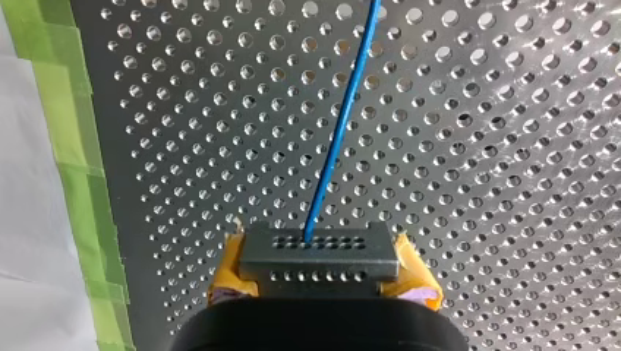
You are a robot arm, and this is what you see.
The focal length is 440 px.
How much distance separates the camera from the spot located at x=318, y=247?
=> Approx. 11.9 cm.
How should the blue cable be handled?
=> Grip it gently and avoid bending it sharply or yanking it.
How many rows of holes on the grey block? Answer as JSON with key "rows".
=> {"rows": 2}
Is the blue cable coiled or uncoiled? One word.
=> Uncoiled
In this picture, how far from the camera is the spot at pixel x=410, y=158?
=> Approx. 30.4 cm.
